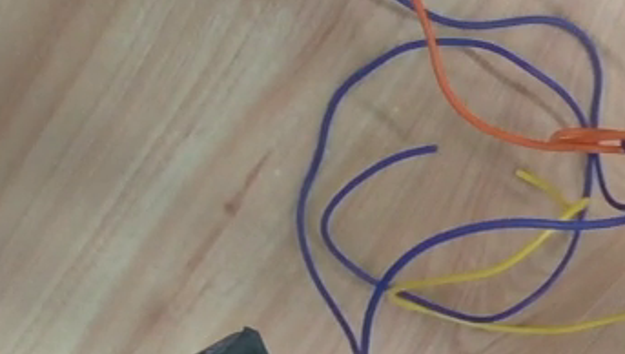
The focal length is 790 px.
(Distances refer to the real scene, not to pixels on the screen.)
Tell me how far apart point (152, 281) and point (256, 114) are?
55 mm

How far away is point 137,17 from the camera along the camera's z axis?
216 mm

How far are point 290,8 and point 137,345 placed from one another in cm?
10.3

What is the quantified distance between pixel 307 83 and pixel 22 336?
104 millimetres

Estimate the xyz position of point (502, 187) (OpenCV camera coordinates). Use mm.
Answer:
(55, 3, 227)

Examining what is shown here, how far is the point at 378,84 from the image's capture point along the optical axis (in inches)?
8.65

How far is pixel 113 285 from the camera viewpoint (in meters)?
0.231

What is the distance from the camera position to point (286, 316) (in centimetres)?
23.5

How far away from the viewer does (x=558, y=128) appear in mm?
223

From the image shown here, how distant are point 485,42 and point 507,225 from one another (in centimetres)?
5.5

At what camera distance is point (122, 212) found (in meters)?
0.227

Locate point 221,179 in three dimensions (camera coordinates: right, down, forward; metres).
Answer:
(-0.023, 0.001, 0.225)

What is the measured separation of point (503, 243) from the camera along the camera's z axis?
23.1 centimetres

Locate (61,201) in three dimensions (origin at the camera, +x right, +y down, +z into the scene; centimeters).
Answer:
(-6.4, 0.7, 22.6)

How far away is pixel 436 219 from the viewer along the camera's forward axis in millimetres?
229

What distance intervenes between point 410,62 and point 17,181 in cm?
10.6

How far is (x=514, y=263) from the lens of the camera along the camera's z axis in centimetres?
23.2

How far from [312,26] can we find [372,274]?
0.234ft
